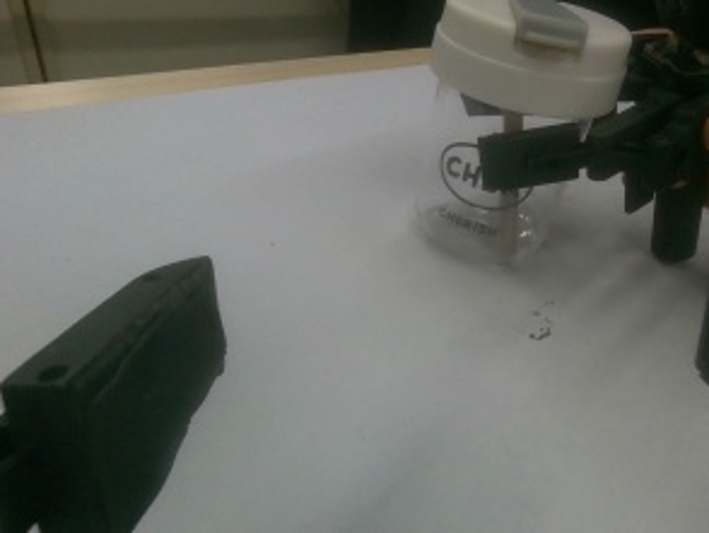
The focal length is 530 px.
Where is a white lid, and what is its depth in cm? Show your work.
Location: (529, 54)
Edges: (434, 36), (623, 74)
Size in pixels = √((623 − 434)² + (74 − 36)²) = 193 px
True size ≈ 7.6 cm
Depth = focal length × true size / size in pixels = 530 × 7.6 / 193 = 20.9 cm
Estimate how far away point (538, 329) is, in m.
0.234
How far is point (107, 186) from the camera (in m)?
0.272
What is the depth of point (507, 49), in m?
0.192
